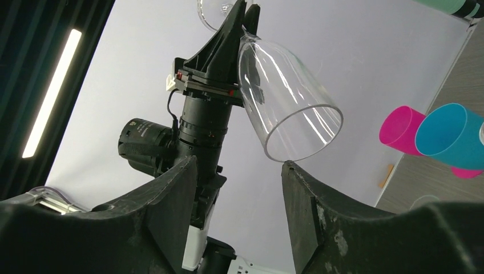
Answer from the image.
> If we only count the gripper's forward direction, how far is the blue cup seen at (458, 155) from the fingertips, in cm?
Estimated 11.4 centimetres.
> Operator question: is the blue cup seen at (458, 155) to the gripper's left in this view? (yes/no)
no
